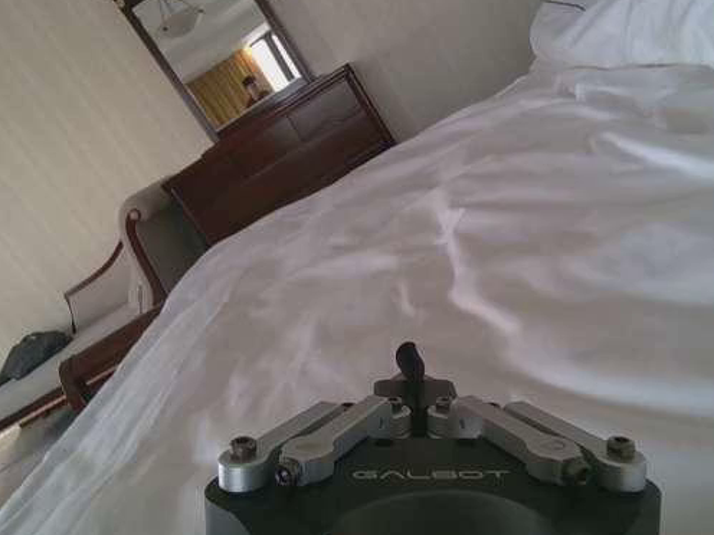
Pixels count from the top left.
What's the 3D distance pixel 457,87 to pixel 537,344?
Somewhere around 305 cm.
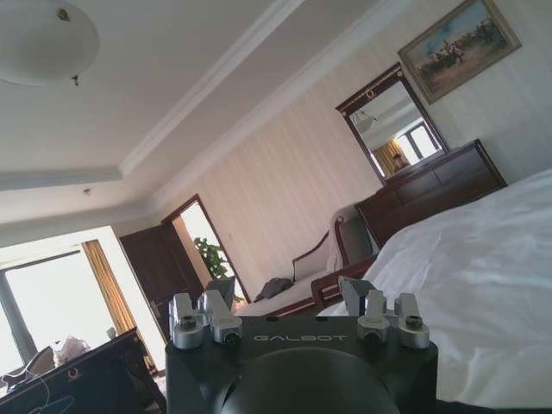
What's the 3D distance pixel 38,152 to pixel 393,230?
Somewhere around 324 cm.
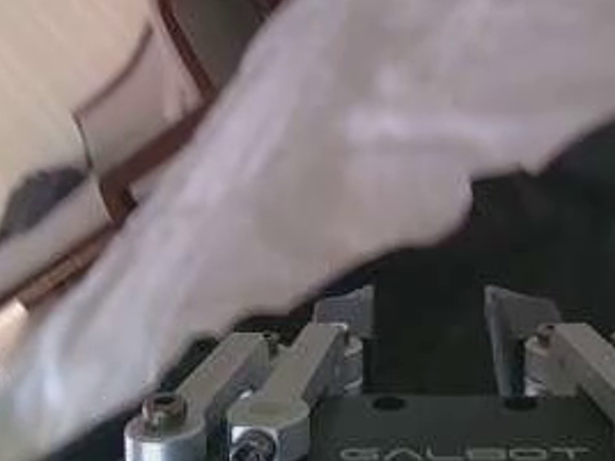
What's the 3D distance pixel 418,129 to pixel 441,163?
Somewhere around 6 cm.
